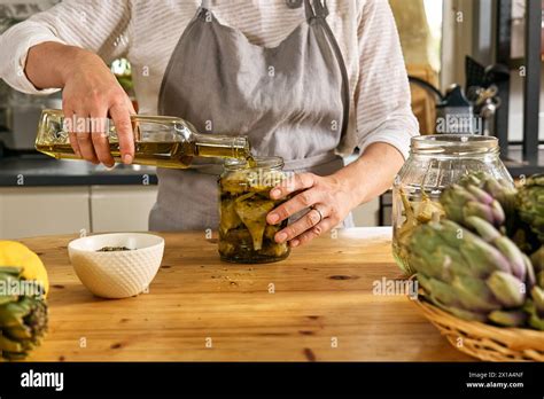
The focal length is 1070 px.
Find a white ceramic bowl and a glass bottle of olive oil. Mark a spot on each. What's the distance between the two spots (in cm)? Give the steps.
White ceramic bowl: pixel (116, 263), depth ≈ 125.2 cm
Glass bottle of olive oil: pixel (148, 139), depth ≈ 143.7 cm
Difference across the image ≈ 15.6 cm
Depth difference = 143.7 - 125.2 = 18.5 cm
Distance = √(difference across the image² + depth difference²) = √(15.6² + 18.5²) = 24.2 cm
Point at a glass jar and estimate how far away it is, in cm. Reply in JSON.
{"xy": [435, 178], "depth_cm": 131.2}
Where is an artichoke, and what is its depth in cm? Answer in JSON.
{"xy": [472, 271], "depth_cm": 102.4}
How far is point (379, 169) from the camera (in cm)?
165.2
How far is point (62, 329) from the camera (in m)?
1.17
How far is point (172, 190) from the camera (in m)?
1.77
